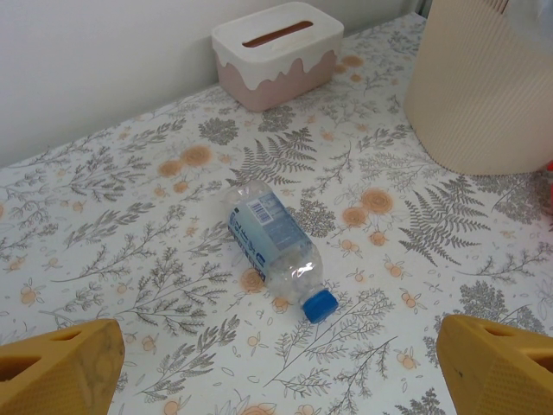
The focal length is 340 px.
1. Robot, is the blue-capped bottle @ (x=272, y=245) under 0.2 m from your finger tips? Reply YES or NO.
NO
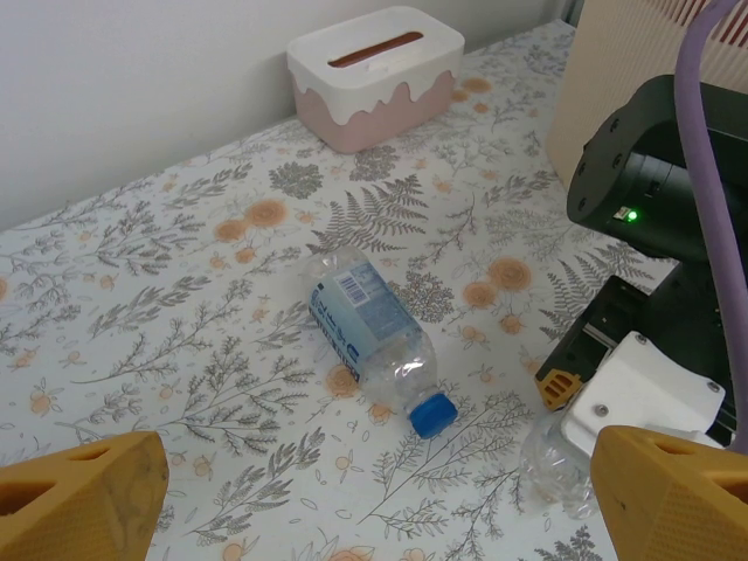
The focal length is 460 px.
2. Robot, is the blue label under 0.1 m from your finger tips? Reply YES or NO.
NO
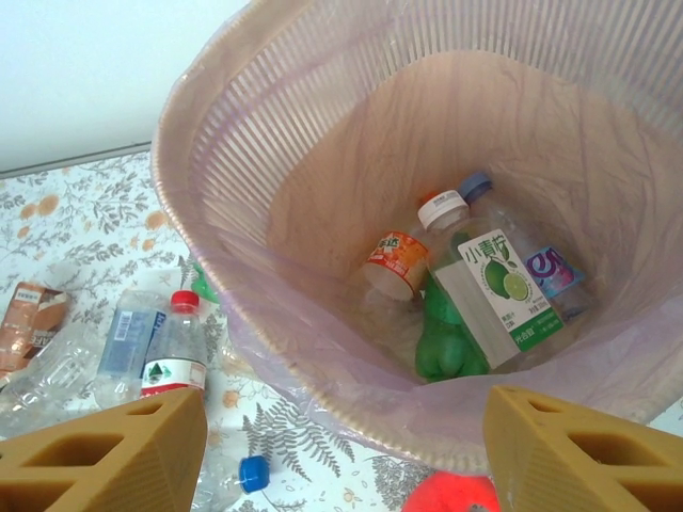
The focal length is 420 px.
3. Robot, is the orange-labelled bottle @ (x=397, y=261) under 0.5 m from your finger tips? Reply YES or NO.
YES
